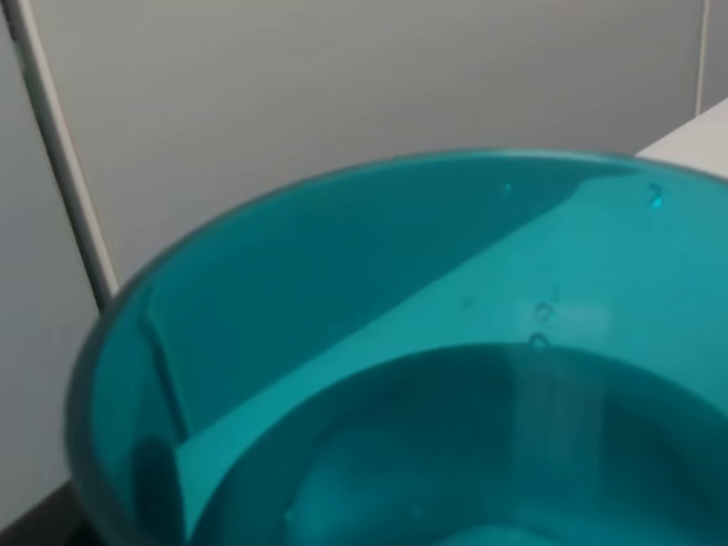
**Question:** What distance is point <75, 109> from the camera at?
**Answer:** 338mm

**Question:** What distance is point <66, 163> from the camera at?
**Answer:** 341mm

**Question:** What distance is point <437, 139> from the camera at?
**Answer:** 448mm

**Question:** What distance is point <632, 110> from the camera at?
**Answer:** 525mm

